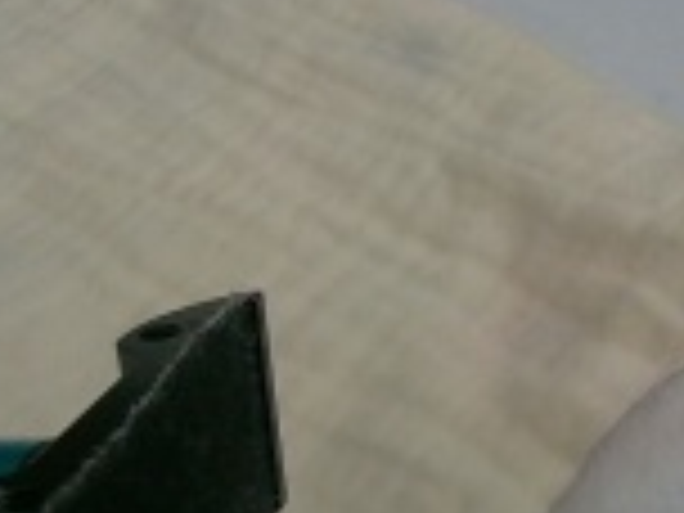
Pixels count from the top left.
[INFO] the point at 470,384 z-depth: 0.154 m
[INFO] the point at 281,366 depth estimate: 0.163 m
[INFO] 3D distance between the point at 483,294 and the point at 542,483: 0.037 m
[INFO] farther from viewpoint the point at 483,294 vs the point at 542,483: the point at 483,294
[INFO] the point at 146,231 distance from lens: 0.188 m
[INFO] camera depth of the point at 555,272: 0.166 m
